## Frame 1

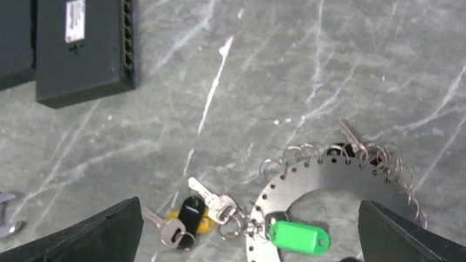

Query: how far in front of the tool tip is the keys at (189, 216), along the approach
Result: 9.5 centimetres
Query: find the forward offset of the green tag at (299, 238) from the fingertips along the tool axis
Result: 6.7 centimetres
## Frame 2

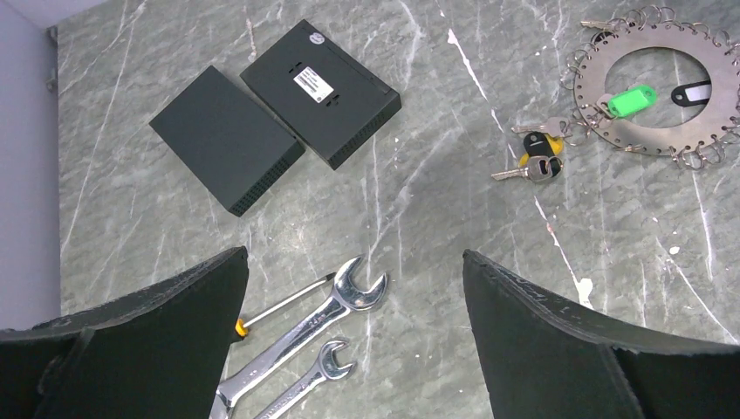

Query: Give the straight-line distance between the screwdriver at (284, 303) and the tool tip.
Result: 23.0 centimetres
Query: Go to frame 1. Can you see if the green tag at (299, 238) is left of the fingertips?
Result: No
